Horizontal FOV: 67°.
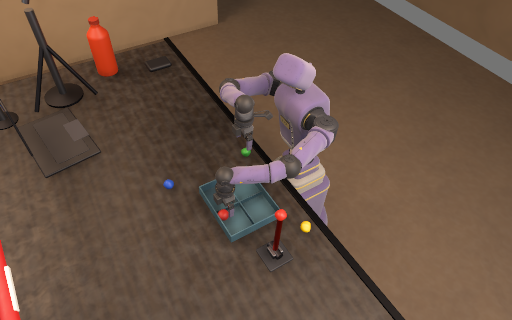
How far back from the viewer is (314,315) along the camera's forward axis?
49.19 inches

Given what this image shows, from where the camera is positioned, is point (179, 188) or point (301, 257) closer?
point (301, 257)

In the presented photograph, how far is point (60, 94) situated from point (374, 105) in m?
2.280

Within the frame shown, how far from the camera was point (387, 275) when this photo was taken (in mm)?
2146

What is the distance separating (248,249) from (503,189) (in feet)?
6.803

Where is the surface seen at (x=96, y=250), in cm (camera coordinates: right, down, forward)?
(-56.6, 32.1, 136.9)

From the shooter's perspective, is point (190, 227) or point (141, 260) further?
point (190, 227)

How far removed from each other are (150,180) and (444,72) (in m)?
2.968

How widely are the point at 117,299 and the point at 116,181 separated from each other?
0.500 m

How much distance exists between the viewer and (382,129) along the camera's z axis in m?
2.933

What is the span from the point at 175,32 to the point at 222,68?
69.8 cm

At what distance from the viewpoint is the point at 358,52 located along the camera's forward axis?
142.59 inches

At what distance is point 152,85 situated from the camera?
1997mm

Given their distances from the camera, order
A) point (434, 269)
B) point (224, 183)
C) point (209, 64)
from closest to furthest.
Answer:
point (224, 183)
point (434, 269)
point (209, 64)

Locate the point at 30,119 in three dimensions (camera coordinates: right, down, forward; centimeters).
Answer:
(-104.8, -18.8, 179.3)

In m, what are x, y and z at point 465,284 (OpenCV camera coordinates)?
(1.157, 0.688, 2.130)

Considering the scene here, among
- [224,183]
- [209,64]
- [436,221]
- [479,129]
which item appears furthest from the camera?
[209,64]

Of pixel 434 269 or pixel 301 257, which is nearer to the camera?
pixel 301 257

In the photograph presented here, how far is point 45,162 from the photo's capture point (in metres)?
1.607

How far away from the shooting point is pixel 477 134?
9.648 feet

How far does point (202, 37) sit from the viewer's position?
3.681 meters

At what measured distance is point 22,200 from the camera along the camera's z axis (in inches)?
58.87

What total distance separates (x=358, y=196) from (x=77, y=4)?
259.1 cm
